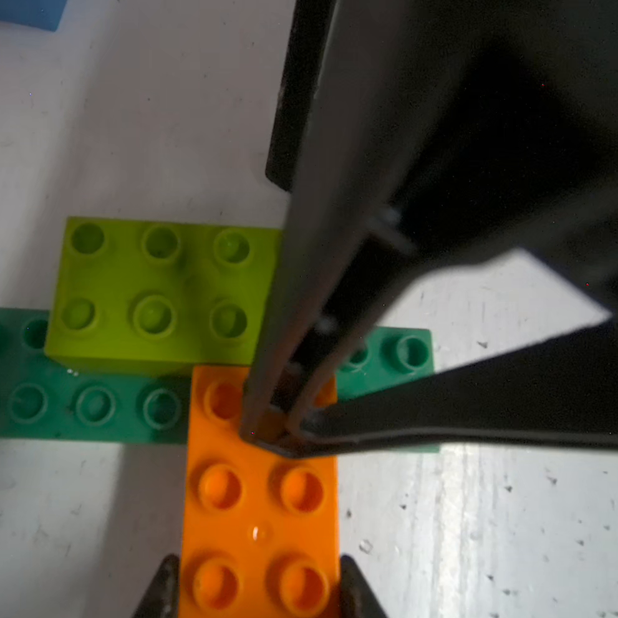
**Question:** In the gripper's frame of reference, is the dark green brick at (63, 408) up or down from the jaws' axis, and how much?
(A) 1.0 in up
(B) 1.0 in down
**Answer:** A

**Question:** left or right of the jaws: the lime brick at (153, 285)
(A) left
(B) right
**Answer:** A

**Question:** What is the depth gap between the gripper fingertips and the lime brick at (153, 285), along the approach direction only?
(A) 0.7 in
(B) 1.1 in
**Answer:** B

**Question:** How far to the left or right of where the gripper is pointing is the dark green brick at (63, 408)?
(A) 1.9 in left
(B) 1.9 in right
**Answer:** A

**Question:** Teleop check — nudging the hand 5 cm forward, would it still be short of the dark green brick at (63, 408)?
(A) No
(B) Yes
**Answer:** A

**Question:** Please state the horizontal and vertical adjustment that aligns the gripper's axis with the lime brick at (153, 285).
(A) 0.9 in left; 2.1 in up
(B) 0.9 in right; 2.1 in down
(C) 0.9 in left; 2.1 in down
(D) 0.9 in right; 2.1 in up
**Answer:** A

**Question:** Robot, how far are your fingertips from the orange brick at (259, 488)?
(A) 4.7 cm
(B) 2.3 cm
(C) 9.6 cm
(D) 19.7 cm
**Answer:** B

